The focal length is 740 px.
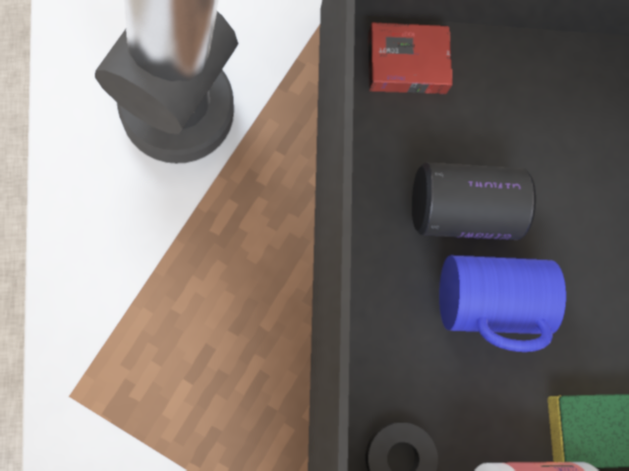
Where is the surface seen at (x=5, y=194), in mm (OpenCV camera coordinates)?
(-701, -92, 1679)

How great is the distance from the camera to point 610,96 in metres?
0.85

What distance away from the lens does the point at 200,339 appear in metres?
0.74

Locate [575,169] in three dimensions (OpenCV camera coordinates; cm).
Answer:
(28.9, -7.4, 82.1)

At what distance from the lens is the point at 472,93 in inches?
32.61

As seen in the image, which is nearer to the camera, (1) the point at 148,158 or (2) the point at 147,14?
(2) the point at 147,14

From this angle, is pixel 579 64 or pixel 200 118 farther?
pixel 579 64

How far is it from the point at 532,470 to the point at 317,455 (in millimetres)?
189

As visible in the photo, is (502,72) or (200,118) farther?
(502,72)

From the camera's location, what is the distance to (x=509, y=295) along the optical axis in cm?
70.4

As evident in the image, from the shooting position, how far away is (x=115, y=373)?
0.72 m

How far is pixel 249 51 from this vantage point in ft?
2.67

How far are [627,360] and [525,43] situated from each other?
370 mm

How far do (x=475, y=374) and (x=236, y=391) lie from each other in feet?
0.80

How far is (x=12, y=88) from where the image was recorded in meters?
1.74

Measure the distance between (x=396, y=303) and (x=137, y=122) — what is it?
1.060 feet

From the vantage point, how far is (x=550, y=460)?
2.449 feet
